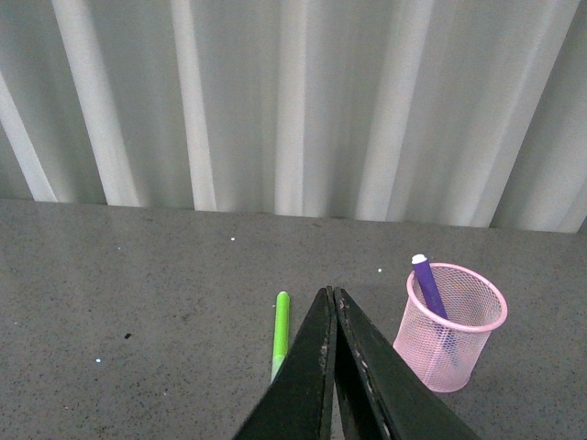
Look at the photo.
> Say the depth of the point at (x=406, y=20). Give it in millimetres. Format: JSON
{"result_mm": 474}
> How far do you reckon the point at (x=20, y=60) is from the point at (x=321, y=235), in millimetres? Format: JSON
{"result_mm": 516}
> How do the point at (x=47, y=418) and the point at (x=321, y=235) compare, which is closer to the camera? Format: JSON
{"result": "point at (x=47, y=418)"}
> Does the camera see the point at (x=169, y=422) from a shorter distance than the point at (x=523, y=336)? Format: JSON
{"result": true}
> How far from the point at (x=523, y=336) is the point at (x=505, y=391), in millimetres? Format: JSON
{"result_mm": 94}
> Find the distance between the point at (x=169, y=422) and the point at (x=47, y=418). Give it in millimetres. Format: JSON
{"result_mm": 108}
